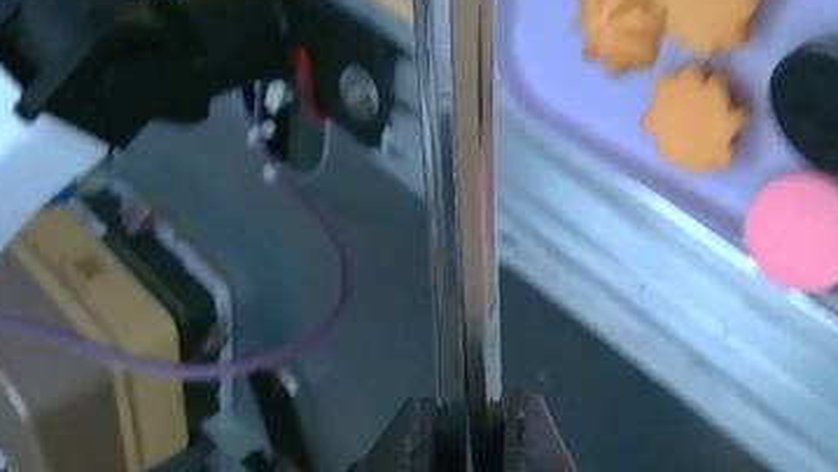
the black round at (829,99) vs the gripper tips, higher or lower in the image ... higher
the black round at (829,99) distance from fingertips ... 19.8 cm
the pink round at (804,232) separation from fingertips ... 21.6 cm
